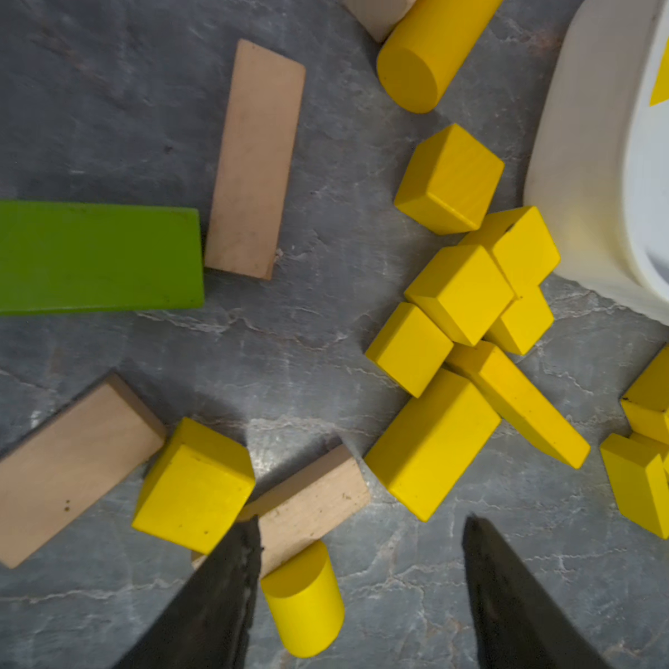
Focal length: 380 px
(1) If a sensor reports each object's distance from the lens in meters, which reading would be higher, the tan block at column 310, row 497 or the green flat block at column 76, row 257?
Solution: the tan block
(2) Measuring horizontal pixel position from the image's left edge, is the yellow cylinder at column 304, row 603 farther from that edge than the green flat block at column 76, row 257?
Solution: yes
(3) If you rotated this photo by 180 degrees, would the yellow cylinder at column 304, row 603 be the higher of the two, compared with the green flat block at column 76, row 257?
Solution: yes
(4) Suppose a straight sweep across the picture passes the yellow cube at column 193, row 486 and then the green flat block at column 76, row 257. Does it end on the left or right side?
Solution: left
(5) Which of the yellow cylinder at column 304, row 603 or the yellow cube at column 193, row 486 could be slid left, as the camera sees it, without getting any closer to the other?
Solution: the yellow cube
